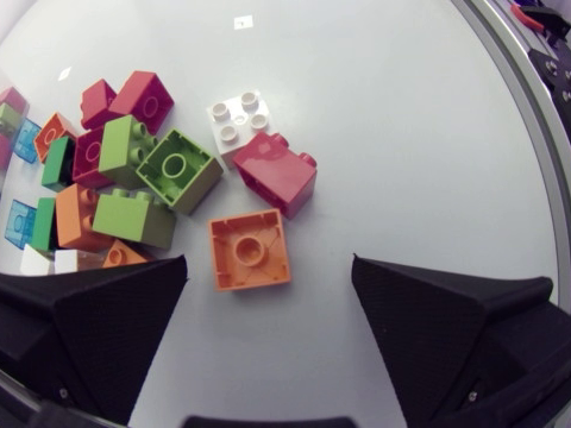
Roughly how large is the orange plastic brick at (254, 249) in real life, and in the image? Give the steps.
Actual size ≈ 3.2 cm
Endpoints: (212, 255), (285, 245)
Apparent size = √((285 - 212)² + (255 - 245)²) = 74 px
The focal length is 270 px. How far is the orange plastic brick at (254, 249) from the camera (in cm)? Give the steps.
Distance from the camera = focal length · actual size / apparent size = 270 · 3.2 / 74 = 11.7 cm
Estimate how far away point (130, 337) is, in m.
0.07
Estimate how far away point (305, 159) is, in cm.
11.5
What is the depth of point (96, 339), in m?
0.05
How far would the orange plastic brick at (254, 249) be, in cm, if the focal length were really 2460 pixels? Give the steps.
Distance from the camera = focal length · actual size / apparent size = 2460 · 3.2 / 74 = 106.4 cm
